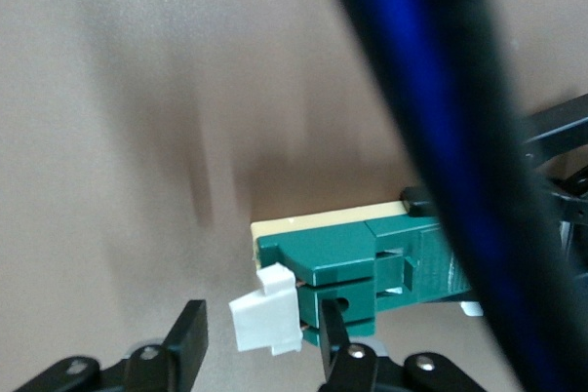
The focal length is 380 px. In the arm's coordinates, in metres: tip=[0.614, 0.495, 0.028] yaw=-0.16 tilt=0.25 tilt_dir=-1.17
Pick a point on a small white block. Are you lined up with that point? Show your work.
Small white block: pixel (264, 324)
Going straight down, the gripper lands at: (261, 322)
Gap right in the image ≈ 0.001 m
Gap up in the image ≈ 0.009 m
Image right, in the arm's axes = (cos(yaw), sin(yaw)) = (cos(-0.16), sin(-0.16)) = (0.987, -0.159)
Image up, in the arm's axes = (-sin(yaw), cos(yaw)) = (0.159, 0.987)
Move = gap right * image right + gap up * image up = 0.001 * (0.987, -0.159) + 0.009 * (0.159, 0.987) = (0.002, 0.009) m
Goal = tip + move = (0.614, 0.495) + (0.002, 0.009) = (0.616, 0.504) m
Distance to move = sqrt(0.002^2 + 0.009^2) = 0.009 m
Lined up (within 0.02 m)? 0.009 < 0.02, so yes
